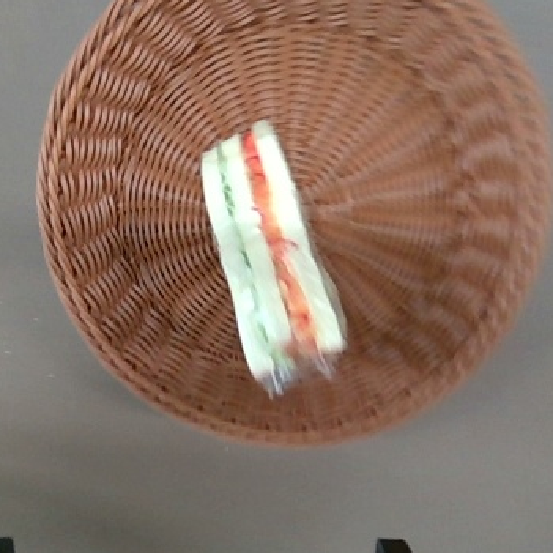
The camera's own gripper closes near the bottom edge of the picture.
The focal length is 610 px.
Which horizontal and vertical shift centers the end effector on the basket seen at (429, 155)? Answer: Needs 0.127 metres to the right and 0.136 metres up to point at the basket.
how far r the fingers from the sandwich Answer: 0.187 metres from the fingertips.
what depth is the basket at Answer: I'd say 0.375 metres.
